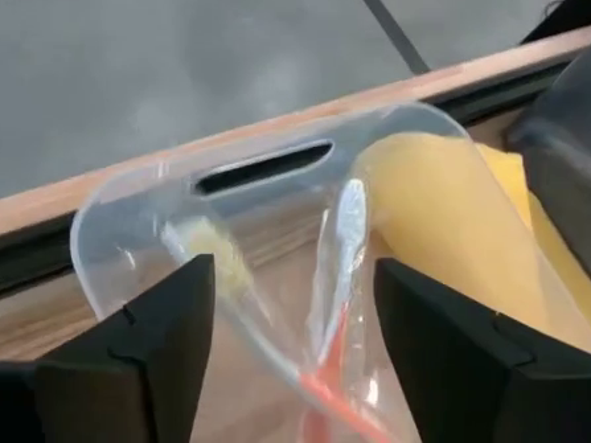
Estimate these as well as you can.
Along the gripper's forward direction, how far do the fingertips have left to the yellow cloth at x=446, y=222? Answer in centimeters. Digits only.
8.4
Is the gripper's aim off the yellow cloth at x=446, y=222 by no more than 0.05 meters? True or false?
False.
